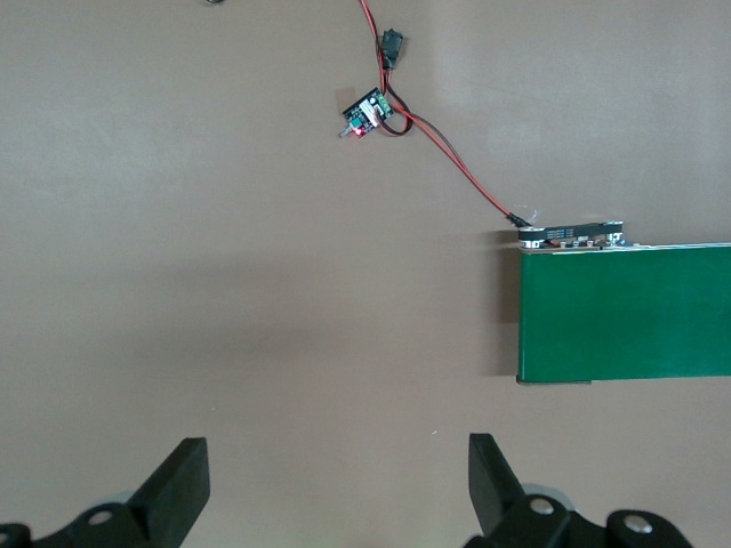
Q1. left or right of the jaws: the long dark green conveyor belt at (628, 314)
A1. right

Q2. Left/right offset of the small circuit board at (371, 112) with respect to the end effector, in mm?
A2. right: 12 mm

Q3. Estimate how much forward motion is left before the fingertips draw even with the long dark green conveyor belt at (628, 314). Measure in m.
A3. ~0.318 m

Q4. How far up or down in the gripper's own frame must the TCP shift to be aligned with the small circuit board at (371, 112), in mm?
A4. up: 222 mm

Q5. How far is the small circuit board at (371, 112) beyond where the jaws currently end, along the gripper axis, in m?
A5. ~0.361 m

